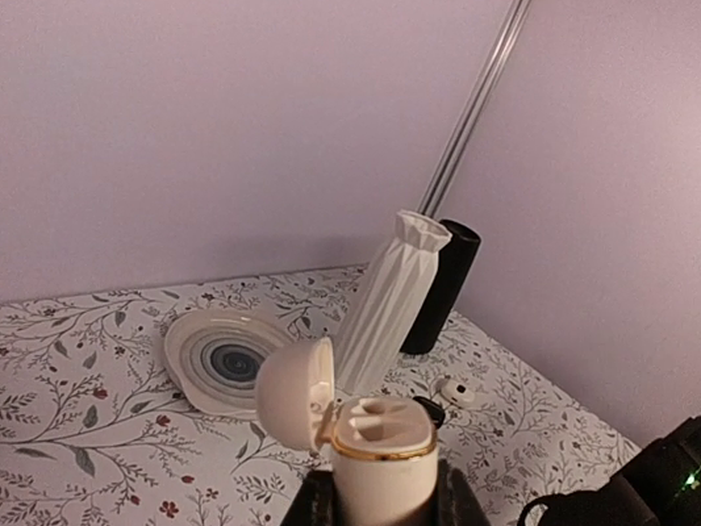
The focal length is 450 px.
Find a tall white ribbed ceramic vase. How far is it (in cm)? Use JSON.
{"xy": [384, 307], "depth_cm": 51.9}
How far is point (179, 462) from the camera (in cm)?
37.0
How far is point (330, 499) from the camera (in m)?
0.076
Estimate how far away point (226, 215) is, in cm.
63.0
